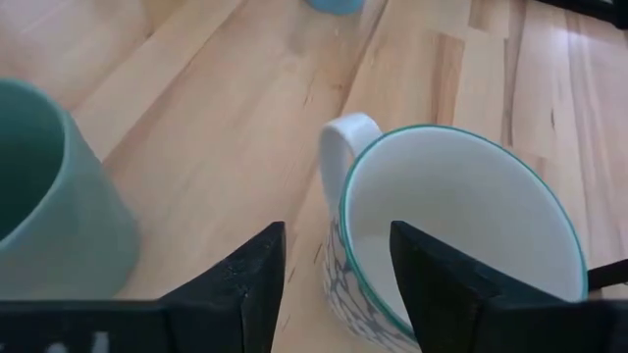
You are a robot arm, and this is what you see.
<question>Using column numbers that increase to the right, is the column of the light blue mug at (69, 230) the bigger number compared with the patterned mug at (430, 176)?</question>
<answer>no</answer>
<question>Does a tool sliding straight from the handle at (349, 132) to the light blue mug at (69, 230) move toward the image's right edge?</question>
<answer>no</answer>
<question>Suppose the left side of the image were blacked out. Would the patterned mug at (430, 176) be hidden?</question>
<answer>no</answer>
